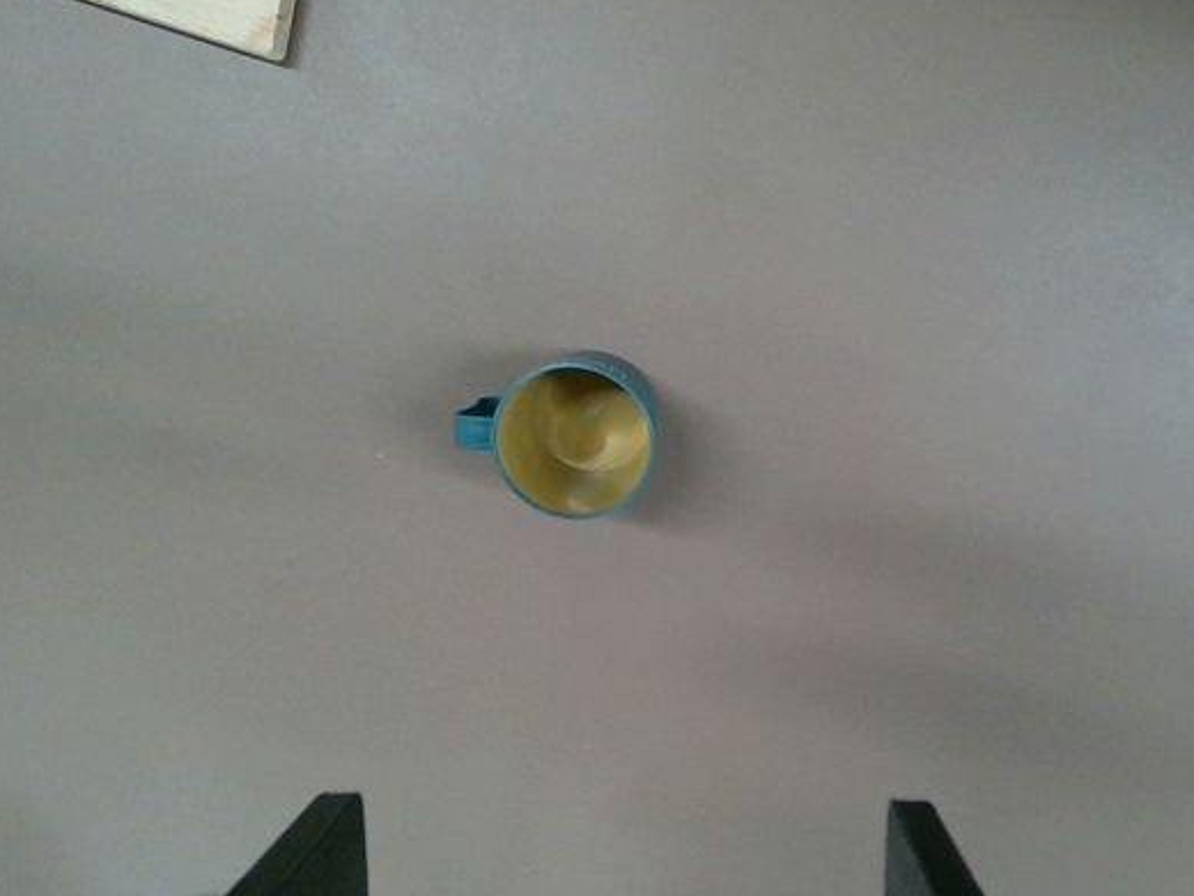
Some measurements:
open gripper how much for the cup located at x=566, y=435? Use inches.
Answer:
Best guess: 3.5 in.
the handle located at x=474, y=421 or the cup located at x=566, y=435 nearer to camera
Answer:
That would be the handle.
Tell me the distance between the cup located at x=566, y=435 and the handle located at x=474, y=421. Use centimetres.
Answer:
That's roughly 9.1 cm.
